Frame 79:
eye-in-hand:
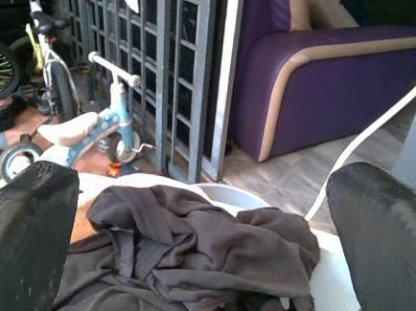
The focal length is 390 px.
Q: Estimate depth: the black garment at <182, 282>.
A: Roughly 29 cm.
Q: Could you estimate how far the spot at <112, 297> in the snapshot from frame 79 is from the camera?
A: I'd estimate 28 cm.
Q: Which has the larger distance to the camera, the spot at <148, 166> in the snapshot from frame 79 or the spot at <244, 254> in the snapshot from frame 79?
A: The spot at <148, 166> in the snapshot from frame 79 is the more distant one.
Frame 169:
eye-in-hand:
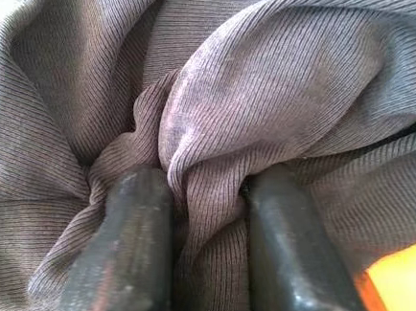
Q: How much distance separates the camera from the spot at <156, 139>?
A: Somewhere near 9 cm.
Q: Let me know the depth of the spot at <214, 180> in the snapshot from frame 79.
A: The depth is 143 cm.
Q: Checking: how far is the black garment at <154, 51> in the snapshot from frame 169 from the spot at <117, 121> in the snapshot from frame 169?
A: Around 2 cm.
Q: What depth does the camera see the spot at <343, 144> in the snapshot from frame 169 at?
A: Roughly 9 cm from the viewpoint.
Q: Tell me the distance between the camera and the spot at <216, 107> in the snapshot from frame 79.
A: I'd say 132 cm.
